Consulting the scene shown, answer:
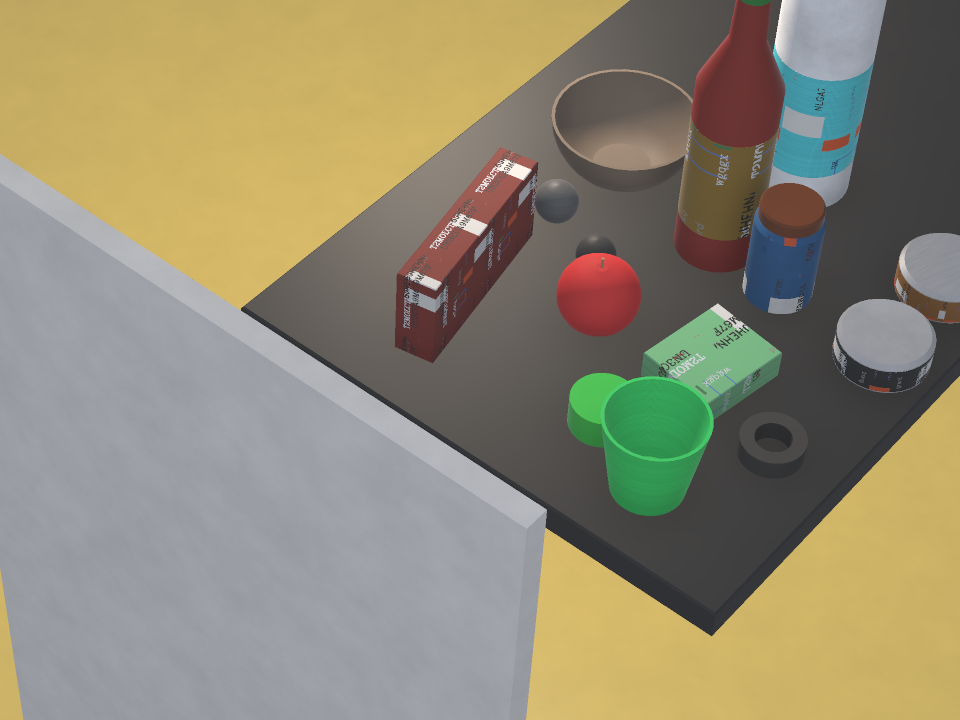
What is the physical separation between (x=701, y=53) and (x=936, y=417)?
32.86 inches

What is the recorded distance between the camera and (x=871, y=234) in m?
2.292

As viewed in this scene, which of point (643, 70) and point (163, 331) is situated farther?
point (643, 70)

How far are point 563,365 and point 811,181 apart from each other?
304 millimetres

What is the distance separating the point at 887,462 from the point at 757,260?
0.942 m

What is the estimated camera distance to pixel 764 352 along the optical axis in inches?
84.53

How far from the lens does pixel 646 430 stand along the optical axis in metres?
2.079

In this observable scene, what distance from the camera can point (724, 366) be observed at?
2134 millimetres

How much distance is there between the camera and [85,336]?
1.783 metres

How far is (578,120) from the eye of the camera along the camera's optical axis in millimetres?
2344

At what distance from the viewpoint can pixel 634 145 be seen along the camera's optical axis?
2353 millimetres

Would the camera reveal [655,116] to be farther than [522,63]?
No

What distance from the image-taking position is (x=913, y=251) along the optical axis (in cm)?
223.0

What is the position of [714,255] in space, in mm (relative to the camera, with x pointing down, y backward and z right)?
(-92, -2236, 206)

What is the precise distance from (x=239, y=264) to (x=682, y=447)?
1277mm

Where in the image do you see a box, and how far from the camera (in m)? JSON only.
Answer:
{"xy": [715, 359], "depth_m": 2.139}

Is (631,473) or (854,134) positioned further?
(854,134)

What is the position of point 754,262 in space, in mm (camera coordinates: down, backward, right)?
(-84, -2187, 236)
